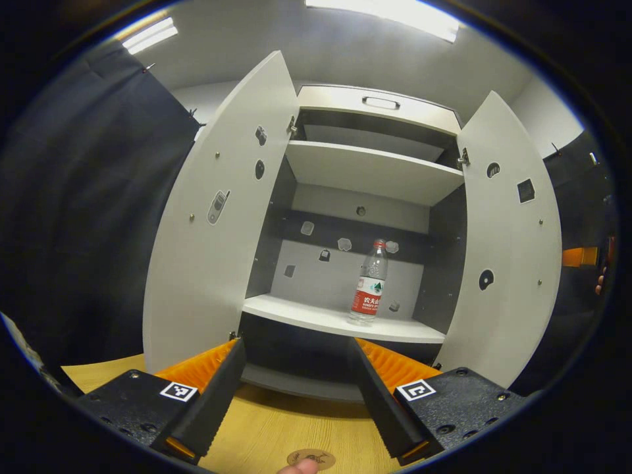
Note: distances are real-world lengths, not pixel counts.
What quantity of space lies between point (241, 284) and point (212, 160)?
26.4 cm

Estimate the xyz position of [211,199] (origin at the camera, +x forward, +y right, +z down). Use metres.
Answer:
(0.245, -0.134, -0.057)

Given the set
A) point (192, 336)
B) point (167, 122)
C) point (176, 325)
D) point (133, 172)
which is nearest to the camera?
point (176, 325)

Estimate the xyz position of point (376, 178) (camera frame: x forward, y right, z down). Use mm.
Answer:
(584, 182, -194)

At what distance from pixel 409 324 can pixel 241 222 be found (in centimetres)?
52.9

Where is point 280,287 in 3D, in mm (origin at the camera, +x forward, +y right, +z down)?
(677, -118, 191)

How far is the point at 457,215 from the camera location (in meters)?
0.471

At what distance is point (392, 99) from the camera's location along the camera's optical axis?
478 mm

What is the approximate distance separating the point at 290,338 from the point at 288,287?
0.196 meters

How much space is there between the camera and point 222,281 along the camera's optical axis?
12.08 inches

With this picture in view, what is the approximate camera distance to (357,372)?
0.366ft

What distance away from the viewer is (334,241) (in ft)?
2.255

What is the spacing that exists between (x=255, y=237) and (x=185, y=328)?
0.241m

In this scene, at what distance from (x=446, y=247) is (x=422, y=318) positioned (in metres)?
0.254

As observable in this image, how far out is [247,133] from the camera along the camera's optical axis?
288 mm

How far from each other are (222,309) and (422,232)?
654mm

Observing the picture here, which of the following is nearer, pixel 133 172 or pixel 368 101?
pixel 368 101

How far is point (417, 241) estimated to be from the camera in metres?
0.661

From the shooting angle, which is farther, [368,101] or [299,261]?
[299,261]

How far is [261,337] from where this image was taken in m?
0.618

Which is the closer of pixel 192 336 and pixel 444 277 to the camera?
pixel 192 336

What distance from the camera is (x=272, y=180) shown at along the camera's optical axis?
0.436 meters

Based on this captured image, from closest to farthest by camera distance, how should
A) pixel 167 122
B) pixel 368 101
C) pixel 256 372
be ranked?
pixel 256 372 < pixel 368 101 < pixel 167 122
